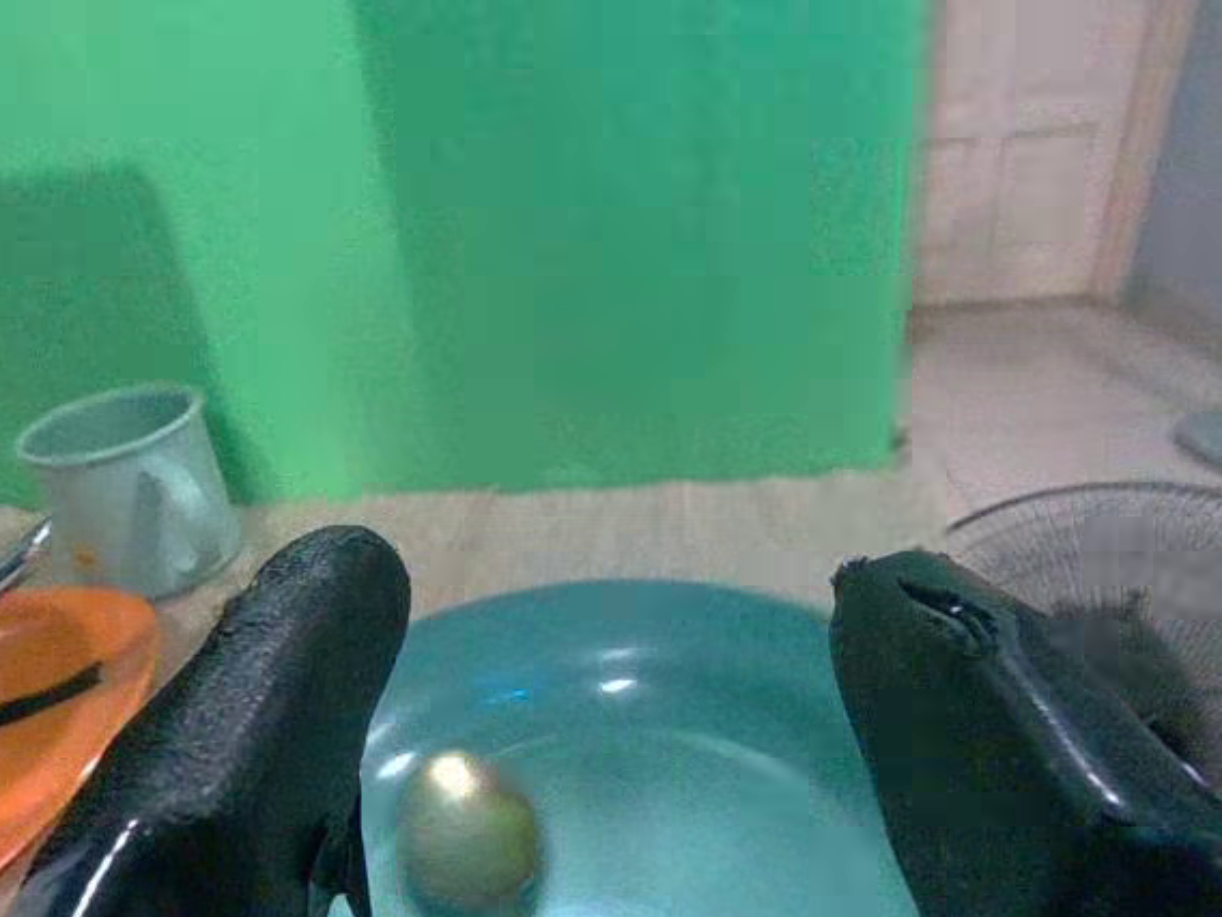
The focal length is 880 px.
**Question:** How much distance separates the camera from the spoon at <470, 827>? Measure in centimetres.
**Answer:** 24.2 cm from the camera.

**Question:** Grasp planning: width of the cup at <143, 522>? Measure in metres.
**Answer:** Maybe 0.072 m.

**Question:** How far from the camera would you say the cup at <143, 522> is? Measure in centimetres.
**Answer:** I'd estimate 37.9 cm.

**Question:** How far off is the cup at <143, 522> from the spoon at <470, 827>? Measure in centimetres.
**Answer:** 22.2 cm or so.

